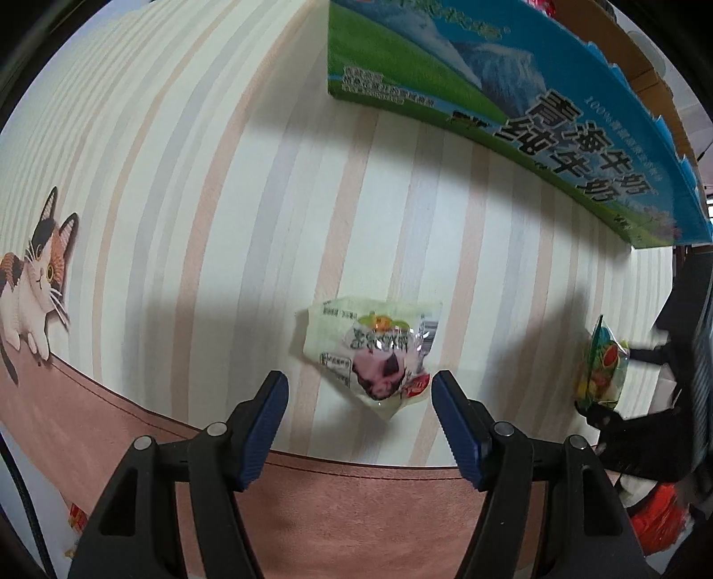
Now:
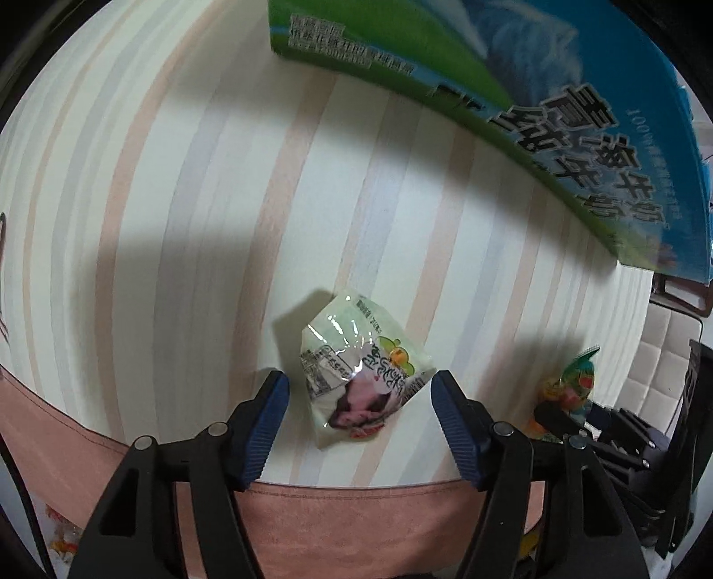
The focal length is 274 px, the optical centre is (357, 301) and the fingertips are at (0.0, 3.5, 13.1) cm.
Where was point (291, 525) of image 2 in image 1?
[346, 515]
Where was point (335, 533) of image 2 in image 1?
[390, 526]
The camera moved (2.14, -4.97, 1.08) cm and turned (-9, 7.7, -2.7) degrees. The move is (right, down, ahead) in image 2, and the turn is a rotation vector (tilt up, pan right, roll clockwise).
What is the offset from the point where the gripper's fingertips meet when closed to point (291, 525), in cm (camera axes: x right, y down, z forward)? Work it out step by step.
In image 1: (346, 515)
Lens distortion: too large to triangulate
Depth: about 13.4 cm
Right of the camera: about -4.4 cm
Down from the camera: about 15.1 cm
Offset = (right, down, depth) - fingertips = (-4.4, 15.1, 13.4) - (0.0, 3.5, 13.1) = (-4.4, 11.6, 0.3) cm
If I closed now, would that point be between the fingertips? no
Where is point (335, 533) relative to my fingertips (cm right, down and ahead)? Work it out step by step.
In image 1: (390, 526)
Lens distortion: too large to triangulate
Depth: about 14.2 cm
Right of the camera: about -1.6 cm
Down from the camera: about 16.6 cm
Offset = (right, down, depth) - fingertips = (-1.6, 16.6, 14.2) - (0.0, 3.5, 13.1) = (-1.6, 13.1, 1.1) cm
If I closed now, would that point be between the fingertips? no
